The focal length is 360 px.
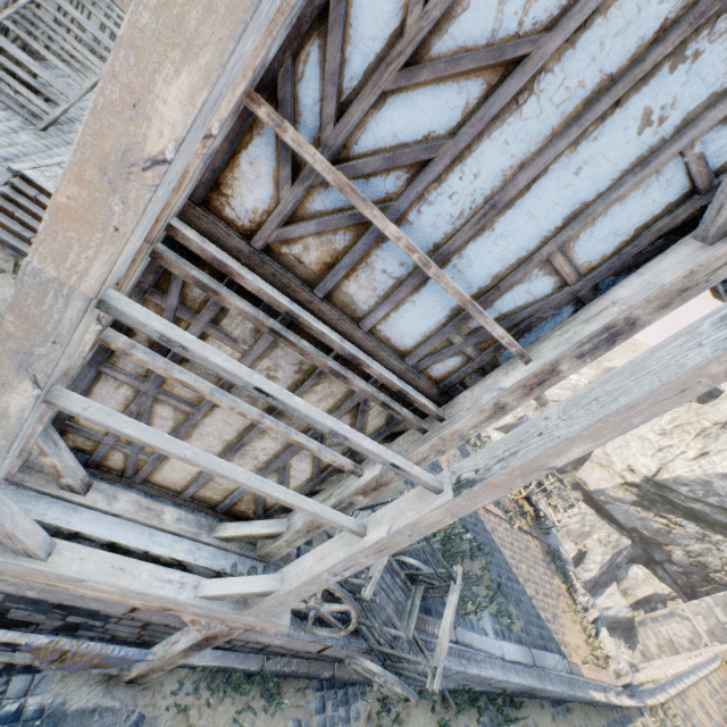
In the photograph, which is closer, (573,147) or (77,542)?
(573,147)

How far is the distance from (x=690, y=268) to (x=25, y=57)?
40.8ft

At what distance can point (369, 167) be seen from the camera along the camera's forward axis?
2.14m

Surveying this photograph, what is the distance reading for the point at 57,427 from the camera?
3.32 metres

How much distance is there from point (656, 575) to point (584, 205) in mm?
34815

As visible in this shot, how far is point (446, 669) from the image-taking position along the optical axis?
671 cm

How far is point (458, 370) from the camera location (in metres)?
3.18

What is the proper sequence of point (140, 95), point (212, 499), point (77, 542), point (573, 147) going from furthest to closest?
point (212, 499)
point (77, 542)
point (573, 147)
point (140, 95)

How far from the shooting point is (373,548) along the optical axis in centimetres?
309

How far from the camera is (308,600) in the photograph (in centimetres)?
494

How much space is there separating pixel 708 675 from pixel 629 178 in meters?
27.0

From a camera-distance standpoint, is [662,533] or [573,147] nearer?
[573,147]

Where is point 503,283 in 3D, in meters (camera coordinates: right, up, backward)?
(1.02, 0.58, -2.65)

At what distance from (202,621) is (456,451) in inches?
406

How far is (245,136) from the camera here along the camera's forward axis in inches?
80.3

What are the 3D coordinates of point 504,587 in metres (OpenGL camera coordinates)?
(3.81, -6.05, -9.80)

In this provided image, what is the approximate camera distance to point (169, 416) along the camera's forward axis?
3357 millimetres

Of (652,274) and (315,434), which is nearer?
(652,274)

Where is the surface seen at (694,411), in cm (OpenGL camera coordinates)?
(2646, -386, -2905)

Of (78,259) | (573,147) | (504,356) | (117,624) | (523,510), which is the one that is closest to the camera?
(78,259)

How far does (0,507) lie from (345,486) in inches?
106

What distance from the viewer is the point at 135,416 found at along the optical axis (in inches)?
131

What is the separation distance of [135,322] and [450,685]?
9.87m
